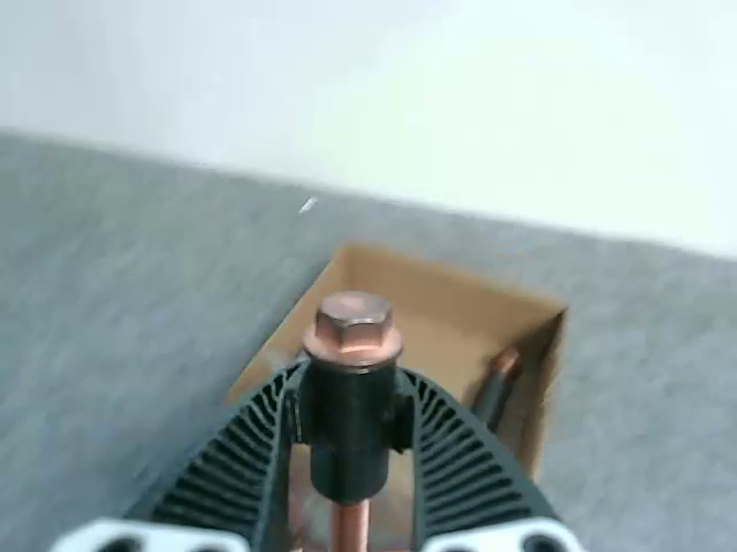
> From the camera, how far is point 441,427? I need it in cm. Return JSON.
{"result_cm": 10.0}
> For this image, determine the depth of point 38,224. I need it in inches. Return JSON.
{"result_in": 17.4}
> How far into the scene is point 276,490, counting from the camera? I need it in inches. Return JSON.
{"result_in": 3.3}
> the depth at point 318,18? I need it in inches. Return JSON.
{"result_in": 16.2}
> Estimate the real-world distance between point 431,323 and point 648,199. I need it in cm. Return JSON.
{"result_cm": 22.7}
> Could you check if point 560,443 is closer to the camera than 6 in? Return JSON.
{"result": false}
